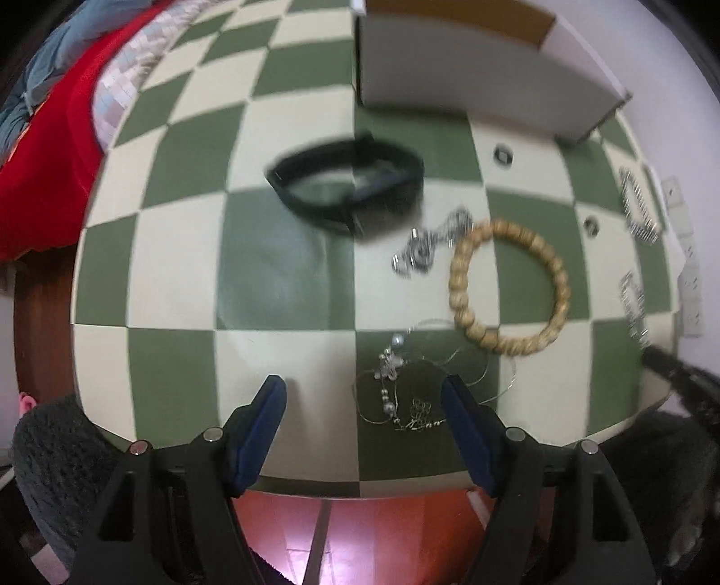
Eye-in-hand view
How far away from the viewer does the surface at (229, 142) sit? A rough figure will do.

About 6 inches

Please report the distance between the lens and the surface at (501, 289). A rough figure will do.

About 5 inches

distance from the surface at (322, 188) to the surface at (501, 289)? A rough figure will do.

About 4 inches

